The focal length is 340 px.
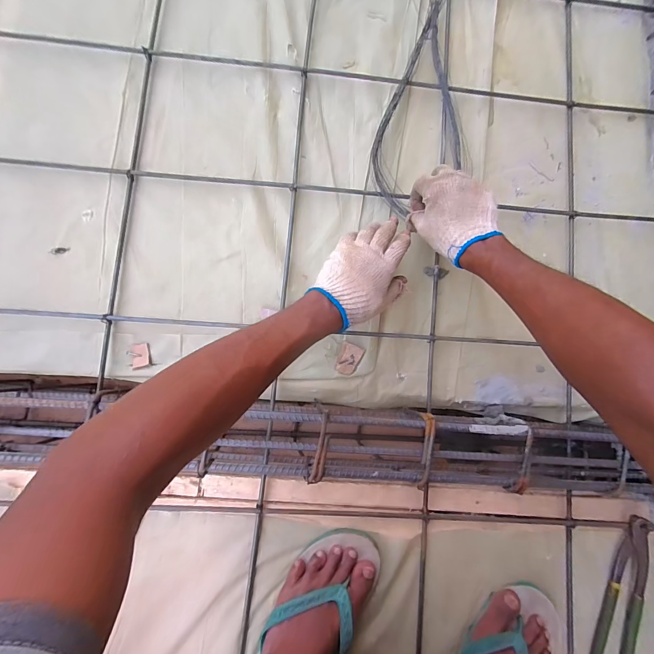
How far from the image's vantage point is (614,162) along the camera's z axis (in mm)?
540

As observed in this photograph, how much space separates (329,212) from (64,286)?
413 mm

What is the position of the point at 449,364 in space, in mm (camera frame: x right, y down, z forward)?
(198, 61, 532)

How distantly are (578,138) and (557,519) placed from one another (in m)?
0.606

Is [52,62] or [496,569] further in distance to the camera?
[52,62]

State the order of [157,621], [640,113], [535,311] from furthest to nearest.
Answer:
[640,113], [157,621], [535,311]

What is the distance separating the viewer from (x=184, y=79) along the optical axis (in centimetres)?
58.1

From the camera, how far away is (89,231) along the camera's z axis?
21.91 inches

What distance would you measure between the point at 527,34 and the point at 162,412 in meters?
0.790

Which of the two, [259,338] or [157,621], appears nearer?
[259,338]

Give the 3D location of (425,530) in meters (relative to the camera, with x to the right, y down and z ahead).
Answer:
(0.145, 0.297, 0.479)

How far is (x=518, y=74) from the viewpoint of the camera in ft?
1.862

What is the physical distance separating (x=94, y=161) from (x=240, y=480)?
534 mm

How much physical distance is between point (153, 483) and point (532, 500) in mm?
522

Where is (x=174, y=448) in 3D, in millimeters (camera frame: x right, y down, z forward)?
(-105, 86, 244)

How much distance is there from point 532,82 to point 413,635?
34.47 inches

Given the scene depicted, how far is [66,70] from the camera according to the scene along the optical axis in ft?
1.901

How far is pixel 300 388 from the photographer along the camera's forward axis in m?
0.530

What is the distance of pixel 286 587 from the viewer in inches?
17.77

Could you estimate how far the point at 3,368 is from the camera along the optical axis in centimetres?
53.7

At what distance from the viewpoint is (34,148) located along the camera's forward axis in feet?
1.869

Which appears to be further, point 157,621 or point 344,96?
point 344,96

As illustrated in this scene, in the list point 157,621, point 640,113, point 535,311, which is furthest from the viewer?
point 640,113
